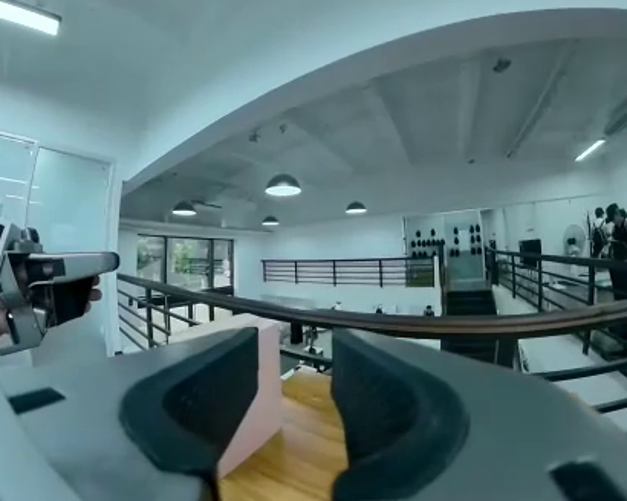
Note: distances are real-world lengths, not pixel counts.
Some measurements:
The spot at <168, 181> and the spot at <465, 116> sit about 6.7 m from each other.
Looking at the spot at <354, 116> and the spot at <424, 277>, the camera sits closer to the spot at <354, 116>.
Checking the spot at <295, 60> against the spot at <164, 90>, the farther from the camera turns out to be the spot at <164, 90>.
The range from the camera to the spot at <465, 116> is 3.4 m.
Between the spot at <308, 25> and the spot at <168, 181>, the one more in the foreground is the spot at <308, 25>.
The real-world distance between the spot at <354, 116> and the spot at <424, 277> is approximately 4.8 m.
The real-world distance between the spot at <295, 60> and the spot at <308, 25> is approximately 0.3 m.
